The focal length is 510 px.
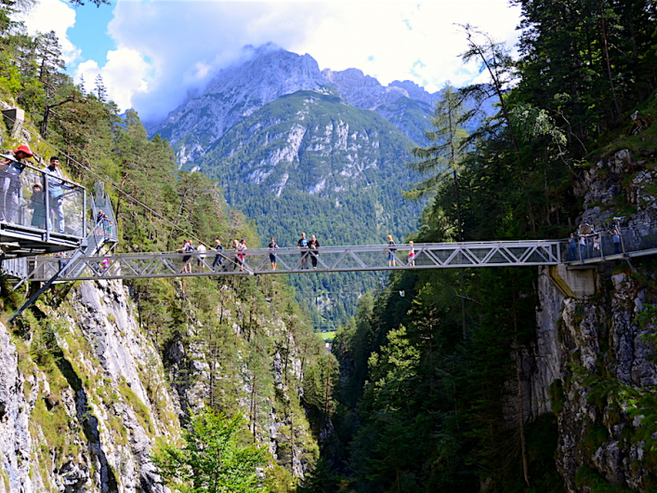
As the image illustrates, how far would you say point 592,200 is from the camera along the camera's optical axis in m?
19.4

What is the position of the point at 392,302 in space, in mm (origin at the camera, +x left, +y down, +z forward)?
(-7518, 6596, 59470)

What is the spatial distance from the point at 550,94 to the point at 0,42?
2870 cm

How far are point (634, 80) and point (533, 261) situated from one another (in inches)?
423

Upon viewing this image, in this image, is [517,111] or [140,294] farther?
[140,294]

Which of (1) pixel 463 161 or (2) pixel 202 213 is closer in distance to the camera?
(1) pixel 463 161

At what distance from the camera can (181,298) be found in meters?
40.8

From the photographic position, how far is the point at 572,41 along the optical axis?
2297 cm

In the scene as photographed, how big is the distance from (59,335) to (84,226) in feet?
26.9

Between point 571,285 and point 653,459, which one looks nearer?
point 653,459

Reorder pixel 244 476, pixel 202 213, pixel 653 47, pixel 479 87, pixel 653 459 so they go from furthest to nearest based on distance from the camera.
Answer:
pixel 202 213, pixel 479 87, pixel 244 476, pixel 653 459, pixel 653 47

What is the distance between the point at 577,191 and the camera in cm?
2101

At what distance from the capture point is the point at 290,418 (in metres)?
55.2

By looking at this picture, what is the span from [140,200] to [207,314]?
12.4 m

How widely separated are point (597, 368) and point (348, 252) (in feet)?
30.2

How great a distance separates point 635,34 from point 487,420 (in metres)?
19.6

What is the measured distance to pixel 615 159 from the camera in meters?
18.9

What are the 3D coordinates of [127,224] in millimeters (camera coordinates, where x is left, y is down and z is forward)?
(13964, -1515, 35461)

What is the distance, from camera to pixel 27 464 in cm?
1440

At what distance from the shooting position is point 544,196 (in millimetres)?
21534

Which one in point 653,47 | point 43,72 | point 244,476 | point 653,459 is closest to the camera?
point 653,47

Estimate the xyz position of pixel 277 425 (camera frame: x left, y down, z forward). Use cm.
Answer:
(521, 1825, 5186)

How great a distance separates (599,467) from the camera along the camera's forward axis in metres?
15.3
